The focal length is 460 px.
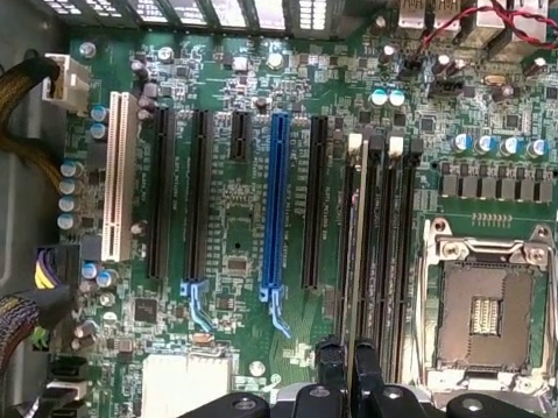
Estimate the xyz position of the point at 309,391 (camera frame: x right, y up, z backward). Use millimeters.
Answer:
(8, -46, -113)

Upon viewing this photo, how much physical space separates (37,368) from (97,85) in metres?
0.155

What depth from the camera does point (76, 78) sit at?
23.4 centimetres

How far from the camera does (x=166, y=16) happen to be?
24.0 centimetres

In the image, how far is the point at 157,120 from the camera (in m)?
0.242

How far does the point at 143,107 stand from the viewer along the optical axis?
0.799 feet

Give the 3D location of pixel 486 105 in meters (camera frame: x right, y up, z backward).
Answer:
(0.112, 0.056, -0.243)

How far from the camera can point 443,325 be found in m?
0.240

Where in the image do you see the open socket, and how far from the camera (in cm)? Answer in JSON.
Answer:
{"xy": [495, 305], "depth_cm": 23.9}

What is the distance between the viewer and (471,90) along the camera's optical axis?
0.800 feet

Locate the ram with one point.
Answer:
[353,246]

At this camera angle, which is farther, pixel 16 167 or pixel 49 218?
pixel 49 218

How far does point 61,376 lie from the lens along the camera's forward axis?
0.245 metres

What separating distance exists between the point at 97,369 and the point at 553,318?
0.824 ft

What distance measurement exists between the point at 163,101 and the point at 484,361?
0.223 m

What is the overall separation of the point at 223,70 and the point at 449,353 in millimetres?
195

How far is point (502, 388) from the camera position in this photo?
234 millimetres
